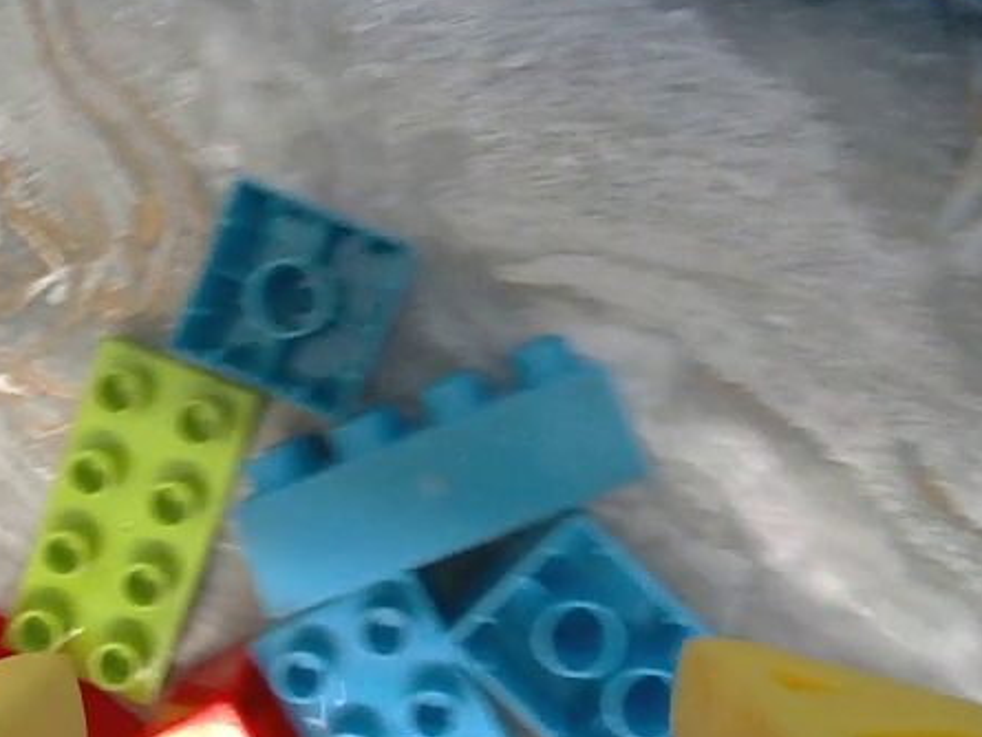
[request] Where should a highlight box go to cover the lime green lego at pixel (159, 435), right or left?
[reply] Left
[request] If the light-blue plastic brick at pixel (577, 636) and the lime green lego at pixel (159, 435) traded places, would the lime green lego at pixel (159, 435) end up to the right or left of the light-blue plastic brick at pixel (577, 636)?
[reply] Right
